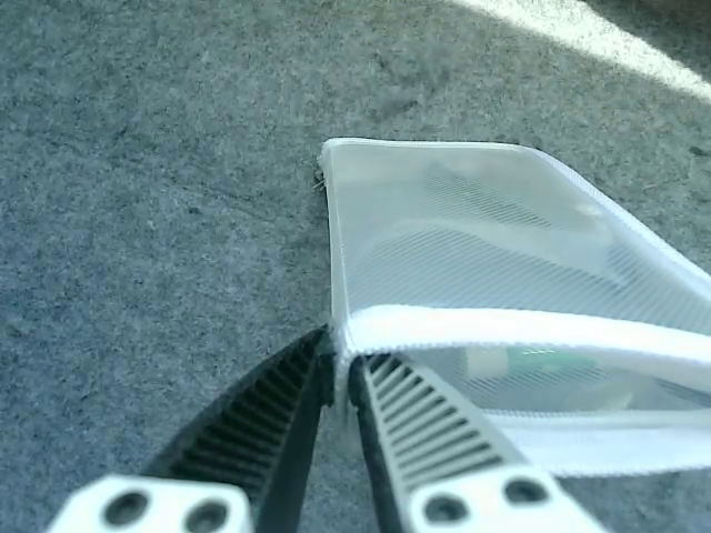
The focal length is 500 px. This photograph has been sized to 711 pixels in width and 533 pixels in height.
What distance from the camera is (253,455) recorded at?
88 millimetres

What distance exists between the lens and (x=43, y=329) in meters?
0.28

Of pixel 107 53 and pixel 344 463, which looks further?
pixel 107 53

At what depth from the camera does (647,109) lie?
323 millimetres

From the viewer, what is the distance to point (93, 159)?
0.31 m

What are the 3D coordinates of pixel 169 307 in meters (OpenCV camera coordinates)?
(-0.107, 0.024, 0.289)

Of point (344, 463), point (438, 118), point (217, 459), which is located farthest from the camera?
point (438, 118)

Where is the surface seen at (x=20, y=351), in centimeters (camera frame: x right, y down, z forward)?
(-18.8, 4.9, 28.2)

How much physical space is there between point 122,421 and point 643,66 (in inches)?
15.25

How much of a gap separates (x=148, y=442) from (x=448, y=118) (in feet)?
0.85

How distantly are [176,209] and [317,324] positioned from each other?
110mm

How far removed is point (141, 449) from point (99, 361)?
5.4 centimetres

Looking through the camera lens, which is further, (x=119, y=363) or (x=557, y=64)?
(x=557, y=64)

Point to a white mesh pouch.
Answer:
(478, 245)

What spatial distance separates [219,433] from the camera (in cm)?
9.3

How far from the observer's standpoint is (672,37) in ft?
1.10

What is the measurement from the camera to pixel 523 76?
32.6 cm

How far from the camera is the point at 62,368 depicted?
28.1cm
